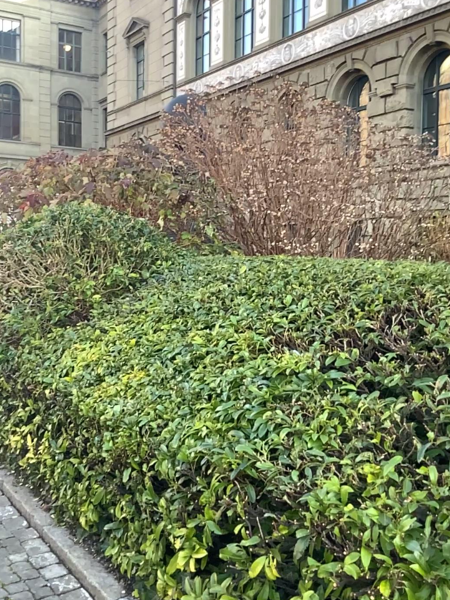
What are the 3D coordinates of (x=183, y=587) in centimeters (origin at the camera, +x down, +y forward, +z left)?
(116, 288, 17)

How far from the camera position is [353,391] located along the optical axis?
2.88m

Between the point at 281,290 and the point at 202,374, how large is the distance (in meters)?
0.94

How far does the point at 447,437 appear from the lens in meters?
2.35

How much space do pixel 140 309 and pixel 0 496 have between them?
151 cm

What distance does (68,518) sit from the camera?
4005mm

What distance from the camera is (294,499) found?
2.50 metres

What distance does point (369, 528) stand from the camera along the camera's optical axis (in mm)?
2120

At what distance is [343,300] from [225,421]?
1091mm

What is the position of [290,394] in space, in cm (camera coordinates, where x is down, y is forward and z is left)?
(41, 300, -28)

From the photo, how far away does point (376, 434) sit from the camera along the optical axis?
2.57 m

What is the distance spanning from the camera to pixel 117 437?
11.4 feet

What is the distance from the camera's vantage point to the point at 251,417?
9.65ft

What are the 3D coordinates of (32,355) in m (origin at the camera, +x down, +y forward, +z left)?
(0.39, 4.96, 1.36)

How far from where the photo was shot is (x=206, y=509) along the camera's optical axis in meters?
2.77
